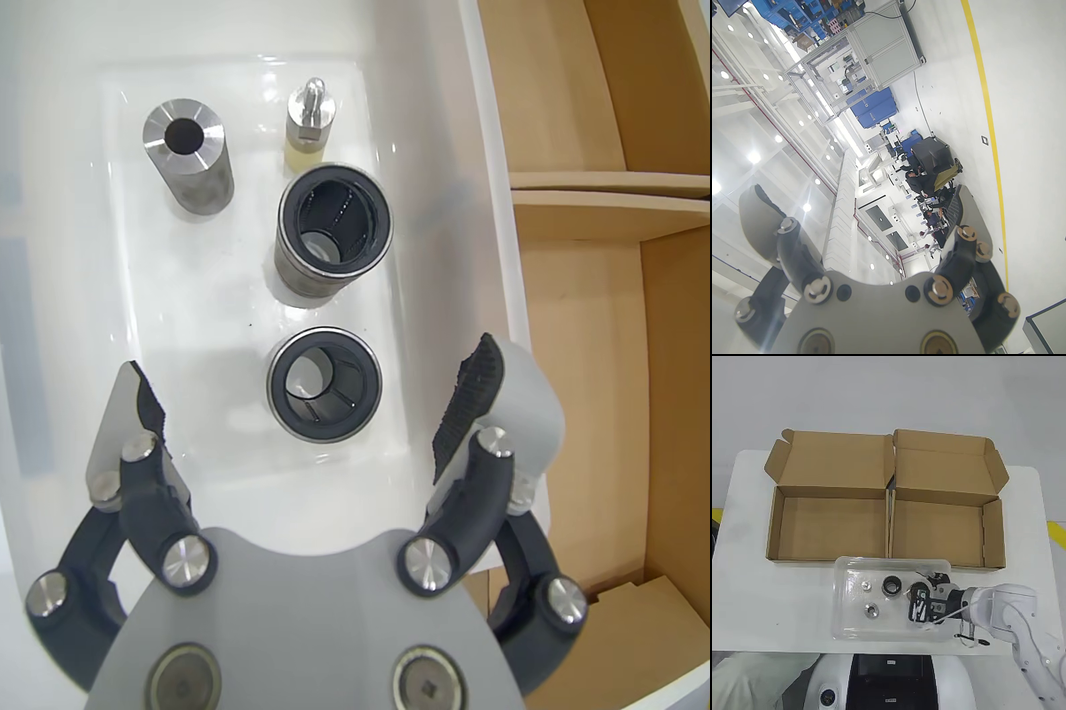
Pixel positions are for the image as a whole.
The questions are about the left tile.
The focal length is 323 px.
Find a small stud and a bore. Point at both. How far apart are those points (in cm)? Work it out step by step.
Small stud: at (306, 124), depth: about 16.4 cm
Bore: at (184, 136), depth: about 15.3 cm
Offset in the image plane: about 6.0 cm
Depth offset = 16.4 - 15.3 = 1.1 cm
Distance = sqrt(offset in the image plane^2 + depth offset^2) = sqrt(6.0^2 + 1.1^2) = 6.1 cm
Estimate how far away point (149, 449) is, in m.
0.080
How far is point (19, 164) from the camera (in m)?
0.168
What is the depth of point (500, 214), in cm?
12.4
